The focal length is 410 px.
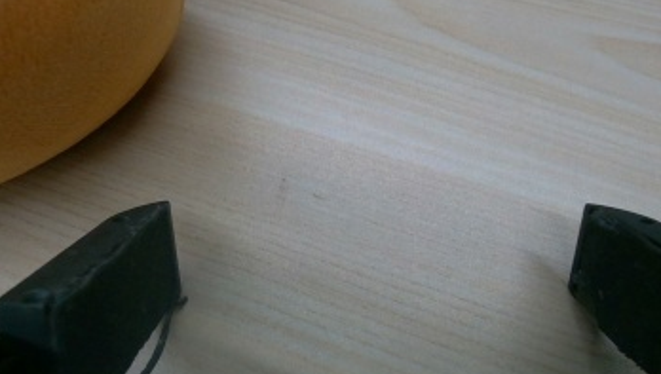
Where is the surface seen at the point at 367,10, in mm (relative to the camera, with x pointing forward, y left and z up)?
(141, -13, 60)

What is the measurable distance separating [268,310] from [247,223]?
2.3 cm

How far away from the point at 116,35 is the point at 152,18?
12mm

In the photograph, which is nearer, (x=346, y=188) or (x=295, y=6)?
(x=346, y=188)

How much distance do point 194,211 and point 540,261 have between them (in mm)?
87

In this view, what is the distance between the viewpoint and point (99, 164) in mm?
114

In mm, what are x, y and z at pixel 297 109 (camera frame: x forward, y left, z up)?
(122, 10, 23)

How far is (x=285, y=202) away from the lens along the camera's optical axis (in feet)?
0.355

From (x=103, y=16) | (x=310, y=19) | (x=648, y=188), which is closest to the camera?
(x=103, y=16)

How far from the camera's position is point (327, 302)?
9.6 centimetres

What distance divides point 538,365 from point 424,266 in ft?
0.105

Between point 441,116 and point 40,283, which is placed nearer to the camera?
point 40,283

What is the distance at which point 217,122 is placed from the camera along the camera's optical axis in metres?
0.120

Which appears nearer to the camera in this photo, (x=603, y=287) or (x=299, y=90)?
(x=603, y=287)

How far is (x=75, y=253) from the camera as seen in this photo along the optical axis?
6.4cm

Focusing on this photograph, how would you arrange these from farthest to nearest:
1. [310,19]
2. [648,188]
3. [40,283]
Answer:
[310,19] > [648,188] > [40,283]

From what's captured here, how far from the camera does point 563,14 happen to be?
0.456ft

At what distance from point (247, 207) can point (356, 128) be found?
1.50 inches

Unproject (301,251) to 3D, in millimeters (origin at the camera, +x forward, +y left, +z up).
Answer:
(102, 7, -16)

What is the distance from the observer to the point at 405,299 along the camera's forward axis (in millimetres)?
96

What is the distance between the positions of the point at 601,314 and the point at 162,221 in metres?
0.086

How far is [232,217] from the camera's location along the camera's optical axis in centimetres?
10.6

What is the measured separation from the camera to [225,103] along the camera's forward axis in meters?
0.123
